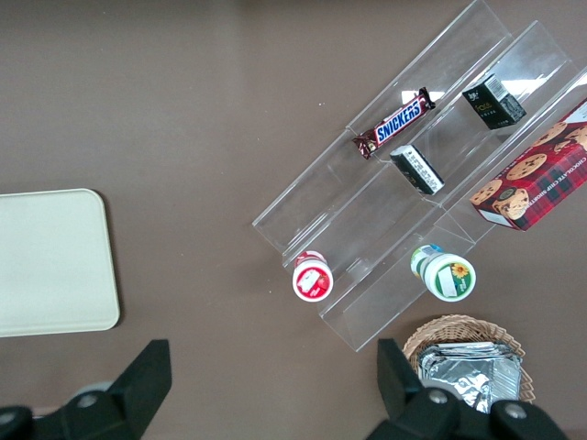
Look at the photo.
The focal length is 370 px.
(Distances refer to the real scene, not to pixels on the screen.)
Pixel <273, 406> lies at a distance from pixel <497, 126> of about 59.4 centimetres.
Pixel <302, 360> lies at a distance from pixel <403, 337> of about 18.9 centimetres.
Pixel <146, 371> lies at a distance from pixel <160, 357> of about 1.1 centimetres.
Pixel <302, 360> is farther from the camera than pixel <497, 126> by 15.7 centimetres.
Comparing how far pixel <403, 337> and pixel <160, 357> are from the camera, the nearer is pixel <160, 357>.
